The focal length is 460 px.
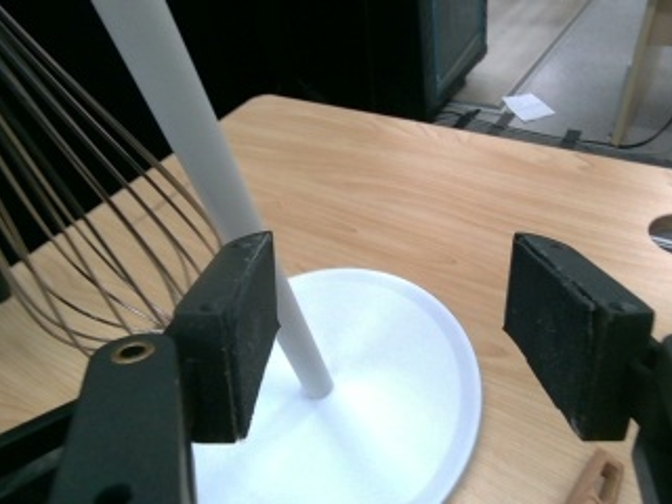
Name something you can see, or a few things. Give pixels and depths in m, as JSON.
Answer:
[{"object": "pole", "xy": [196, 135], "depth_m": 0.163}]

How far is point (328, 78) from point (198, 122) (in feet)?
5.075

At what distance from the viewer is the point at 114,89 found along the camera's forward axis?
45.92 inches

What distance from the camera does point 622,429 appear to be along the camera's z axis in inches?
2.93

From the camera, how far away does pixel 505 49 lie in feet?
6.808

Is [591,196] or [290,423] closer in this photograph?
[290,423]

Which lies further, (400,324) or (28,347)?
(28,347)

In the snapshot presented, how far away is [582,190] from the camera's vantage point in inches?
15.50

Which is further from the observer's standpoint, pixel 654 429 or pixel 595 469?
pixel 595 469

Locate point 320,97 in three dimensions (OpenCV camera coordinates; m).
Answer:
(-0.054, -0.554, 1.642)

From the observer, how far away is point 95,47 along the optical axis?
1.100 meters

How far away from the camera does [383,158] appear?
1.607 feet

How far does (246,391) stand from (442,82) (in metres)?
1.818

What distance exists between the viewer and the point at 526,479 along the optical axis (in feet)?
0.806

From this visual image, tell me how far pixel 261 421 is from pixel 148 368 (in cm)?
24.8

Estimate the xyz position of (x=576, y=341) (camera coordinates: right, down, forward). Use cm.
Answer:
(4.1, 1.5, 7.4)

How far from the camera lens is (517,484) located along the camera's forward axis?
0.804ft

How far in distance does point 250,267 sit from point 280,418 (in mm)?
230
